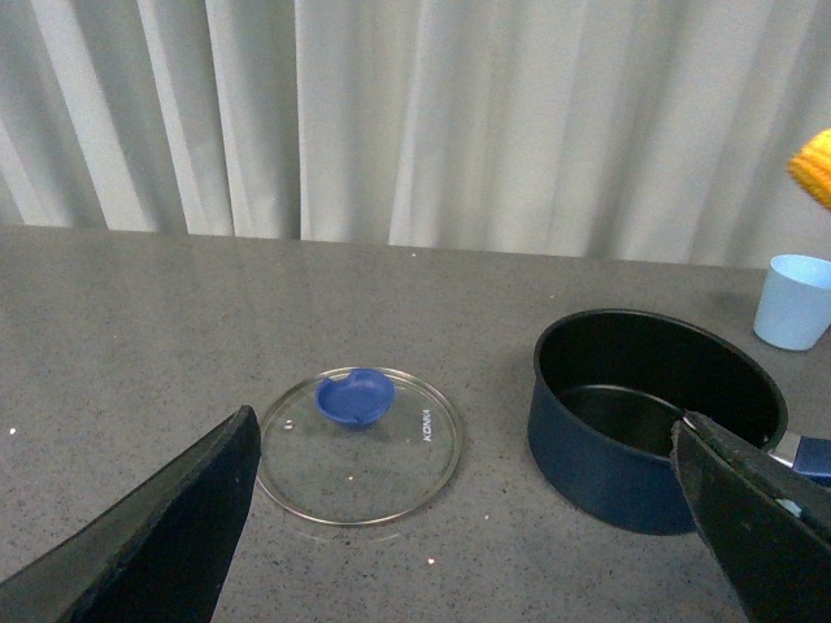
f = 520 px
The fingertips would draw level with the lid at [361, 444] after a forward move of 23 centimetres.
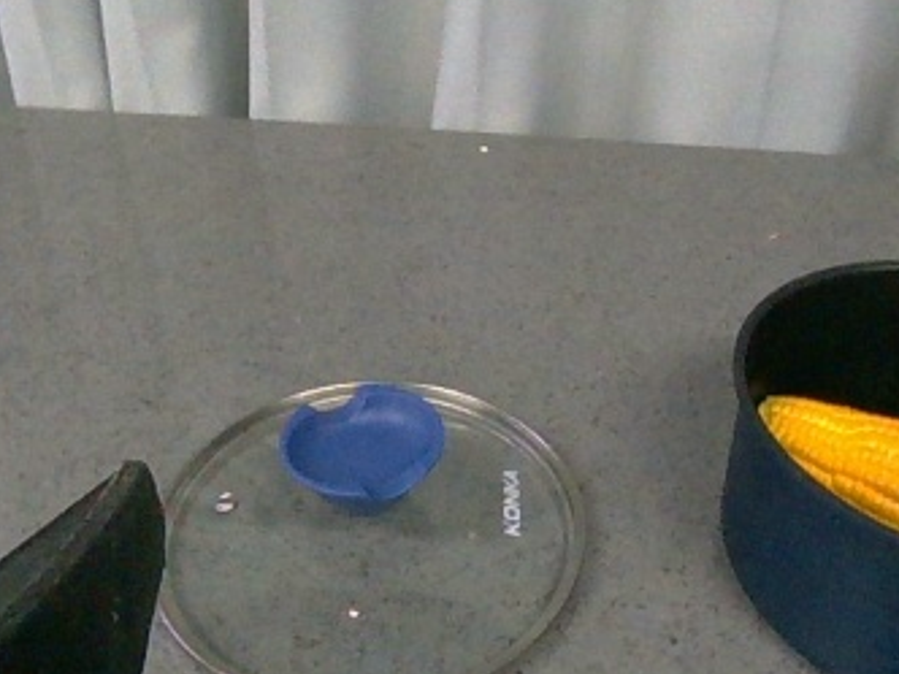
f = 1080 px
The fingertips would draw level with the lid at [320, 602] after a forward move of 20 centimetres.
